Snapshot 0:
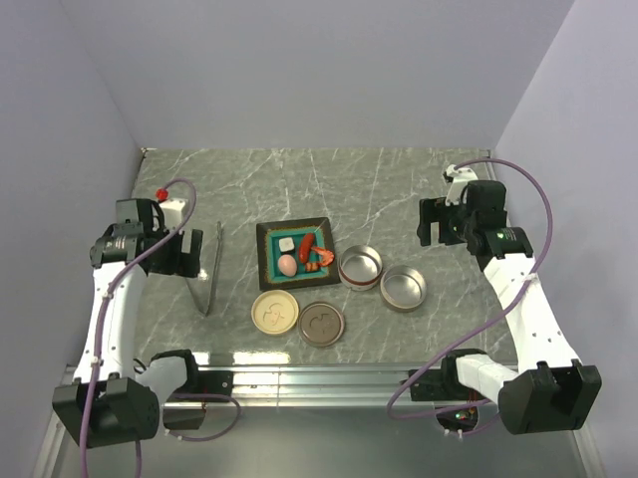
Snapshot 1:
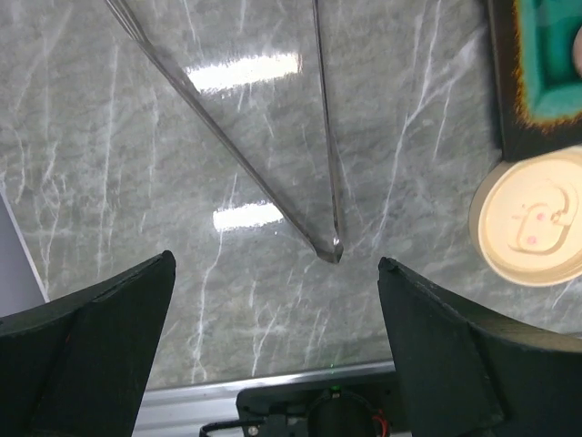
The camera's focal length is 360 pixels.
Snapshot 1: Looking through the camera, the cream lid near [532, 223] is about 30 cm away.
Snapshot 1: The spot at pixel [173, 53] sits 27 cm from the camera.
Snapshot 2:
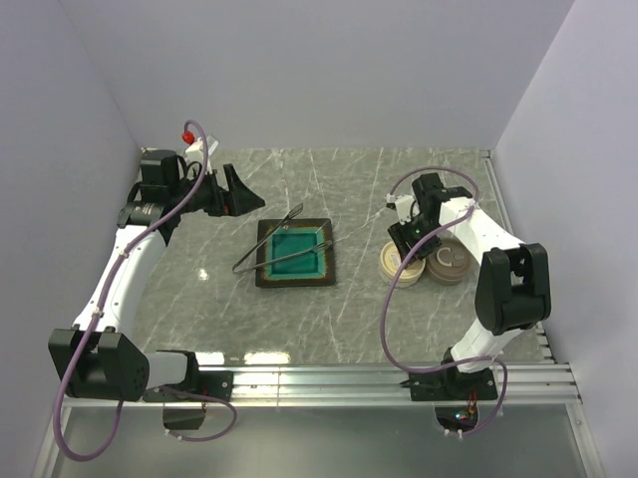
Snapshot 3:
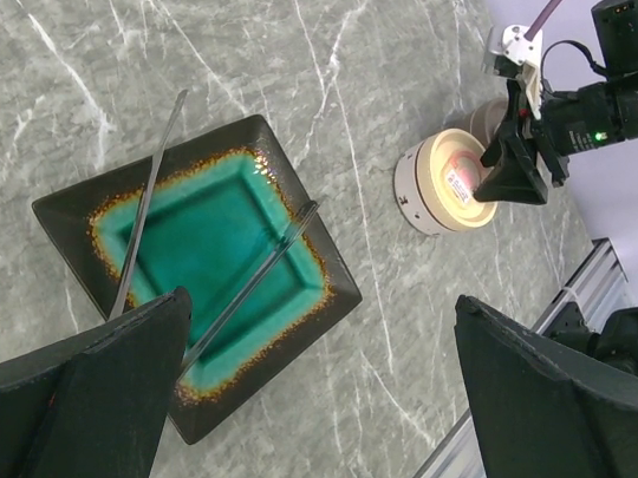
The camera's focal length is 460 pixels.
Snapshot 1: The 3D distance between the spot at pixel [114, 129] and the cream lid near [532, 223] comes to 36 cm.
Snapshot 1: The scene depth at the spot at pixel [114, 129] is 29 cm.
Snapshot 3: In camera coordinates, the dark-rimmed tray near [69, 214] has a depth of 33 cm.
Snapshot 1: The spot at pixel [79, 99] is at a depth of 28 cm.
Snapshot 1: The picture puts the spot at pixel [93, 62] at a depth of 27 cm.
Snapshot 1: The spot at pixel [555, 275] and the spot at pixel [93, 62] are 42 cm apart.
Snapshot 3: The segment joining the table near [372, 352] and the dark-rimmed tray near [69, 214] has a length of 30 cm.
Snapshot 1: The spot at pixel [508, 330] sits 8 cm from the camera.
